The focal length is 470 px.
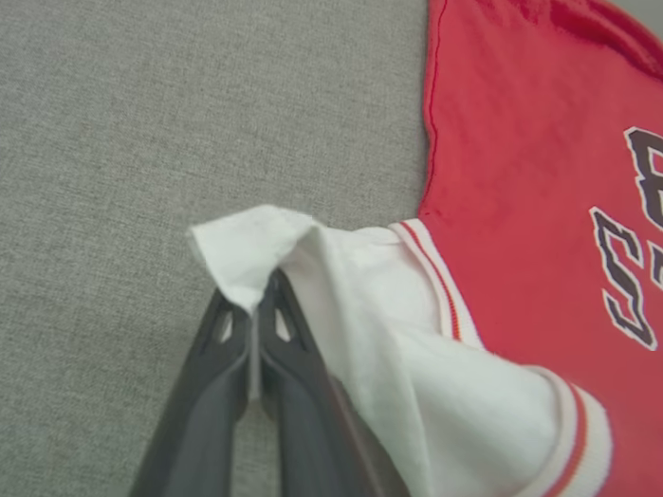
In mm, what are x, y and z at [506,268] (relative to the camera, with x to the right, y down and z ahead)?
(71, 8, 211)

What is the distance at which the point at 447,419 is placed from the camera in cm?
11.7

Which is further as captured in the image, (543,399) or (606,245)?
(606,245)

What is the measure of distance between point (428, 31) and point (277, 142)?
139 mm

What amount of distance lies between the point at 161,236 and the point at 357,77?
13.6 cm

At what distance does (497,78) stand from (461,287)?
146 millimetres

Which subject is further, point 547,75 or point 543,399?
point 547,75

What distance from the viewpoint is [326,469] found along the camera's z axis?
6.2 cm

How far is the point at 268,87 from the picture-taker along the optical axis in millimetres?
213

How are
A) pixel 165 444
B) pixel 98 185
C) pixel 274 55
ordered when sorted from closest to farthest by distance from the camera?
pixel 165 444 < pixel 98 185 < pixel 274 55

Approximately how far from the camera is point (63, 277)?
0.139 m

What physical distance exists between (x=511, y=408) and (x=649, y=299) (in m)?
0.151

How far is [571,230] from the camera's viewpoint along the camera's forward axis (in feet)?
0.775

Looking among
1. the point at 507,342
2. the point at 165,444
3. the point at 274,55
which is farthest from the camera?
the point at 274,55

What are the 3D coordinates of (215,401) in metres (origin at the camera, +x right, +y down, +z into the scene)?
(-0.017, 0.023, 0.068)

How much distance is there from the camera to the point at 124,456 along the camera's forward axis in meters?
0.127

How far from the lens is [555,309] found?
21.0 cm

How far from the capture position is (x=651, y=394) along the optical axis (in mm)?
207

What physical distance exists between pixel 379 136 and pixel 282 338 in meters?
0.159

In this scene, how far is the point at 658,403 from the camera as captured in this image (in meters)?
0.206

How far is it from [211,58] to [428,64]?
0.390 ft

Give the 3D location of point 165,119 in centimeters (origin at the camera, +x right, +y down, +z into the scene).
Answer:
(-6.8, -5.4, 18.3)

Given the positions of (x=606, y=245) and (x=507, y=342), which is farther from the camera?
(x=606, y=245)
